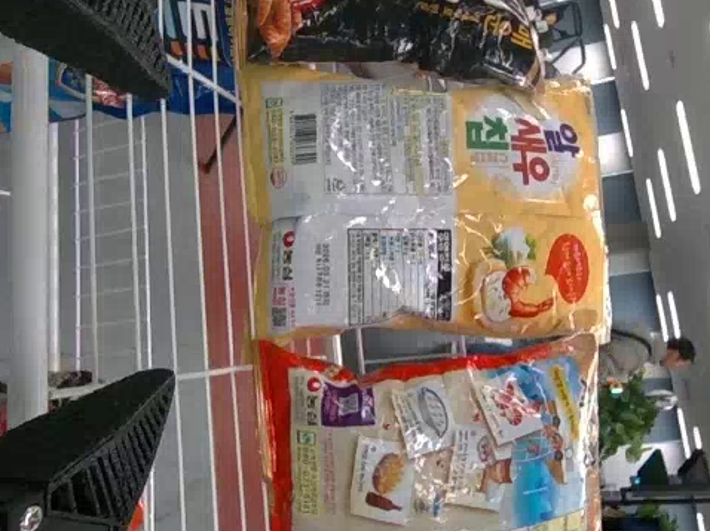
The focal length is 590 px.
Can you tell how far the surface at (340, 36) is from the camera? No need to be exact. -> 33cm, roughly.
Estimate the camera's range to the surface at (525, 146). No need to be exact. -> Maybe 36cm.
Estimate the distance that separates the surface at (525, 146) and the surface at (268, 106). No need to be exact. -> approx 16cm
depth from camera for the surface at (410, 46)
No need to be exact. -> Looks like 34cm.
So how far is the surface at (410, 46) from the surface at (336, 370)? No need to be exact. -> I get 20cm.
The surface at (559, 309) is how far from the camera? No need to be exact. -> Depth: 37cm.
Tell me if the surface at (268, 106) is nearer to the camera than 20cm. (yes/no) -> No
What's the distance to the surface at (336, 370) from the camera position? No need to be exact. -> 33cm or so.
